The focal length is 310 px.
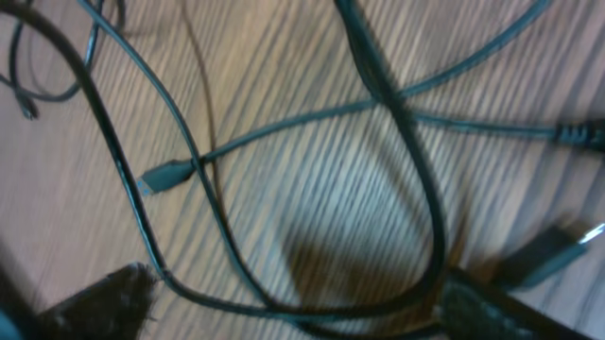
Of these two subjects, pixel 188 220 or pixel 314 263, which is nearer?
pixel 314 263

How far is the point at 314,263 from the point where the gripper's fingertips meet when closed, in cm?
5.0

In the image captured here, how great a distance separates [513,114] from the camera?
114 mm

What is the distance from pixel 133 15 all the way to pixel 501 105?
0.25 m

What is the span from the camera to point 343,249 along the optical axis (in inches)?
5.43

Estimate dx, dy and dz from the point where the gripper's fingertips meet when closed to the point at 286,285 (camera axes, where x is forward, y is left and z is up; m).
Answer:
(0.053, 0.006, -0.022)

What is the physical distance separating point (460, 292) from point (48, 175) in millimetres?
313

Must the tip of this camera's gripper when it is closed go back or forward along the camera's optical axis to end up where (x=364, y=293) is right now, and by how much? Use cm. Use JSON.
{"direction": "forward", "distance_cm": 3.7}

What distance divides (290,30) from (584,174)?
140mm

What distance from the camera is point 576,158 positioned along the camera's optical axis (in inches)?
4.12

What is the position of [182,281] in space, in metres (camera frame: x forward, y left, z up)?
(0.178, 0.068, -0.066)

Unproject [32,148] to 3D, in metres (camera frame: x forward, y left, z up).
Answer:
(0.276, 0.243, 0.018)

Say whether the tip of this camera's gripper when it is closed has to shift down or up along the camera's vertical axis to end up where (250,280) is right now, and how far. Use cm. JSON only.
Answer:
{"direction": "down", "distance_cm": 2.3}

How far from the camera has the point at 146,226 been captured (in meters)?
0.20

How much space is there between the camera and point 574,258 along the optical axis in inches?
3.91

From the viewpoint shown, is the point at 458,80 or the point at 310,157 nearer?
the point at 458,80

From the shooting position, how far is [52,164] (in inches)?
10.12

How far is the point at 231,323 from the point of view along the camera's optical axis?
160mm

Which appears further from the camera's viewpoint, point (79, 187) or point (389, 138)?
point (79, 187)

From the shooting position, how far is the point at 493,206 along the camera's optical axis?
4.48 inches

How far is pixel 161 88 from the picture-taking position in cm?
20.1

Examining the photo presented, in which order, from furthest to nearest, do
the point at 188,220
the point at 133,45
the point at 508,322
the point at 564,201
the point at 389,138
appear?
the point at 133,45
the point at 188,220
the point at 389,138
the point at 564,201
the point at 508,322

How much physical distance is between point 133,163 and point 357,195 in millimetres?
158

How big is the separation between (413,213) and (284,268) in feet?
0.22

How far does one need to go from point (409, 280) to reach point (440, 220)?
0.03 m

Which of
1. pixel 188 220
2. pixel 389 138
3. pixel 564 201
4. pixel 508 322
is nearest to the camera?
pixel 508 322

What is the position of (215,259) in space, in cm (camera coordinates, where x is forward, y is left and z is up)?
(16.9, 4.7, -5.0)
